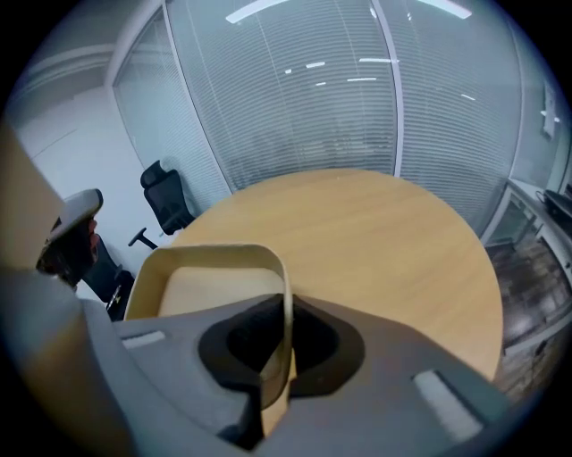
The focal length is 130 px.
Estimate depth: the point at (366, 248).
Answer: 24.8 cm
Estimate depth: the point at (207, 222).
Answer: 51.9 cm
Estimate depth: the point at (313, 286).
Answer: 21.8 cm
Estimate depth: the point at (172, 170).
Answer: 90.1 cm
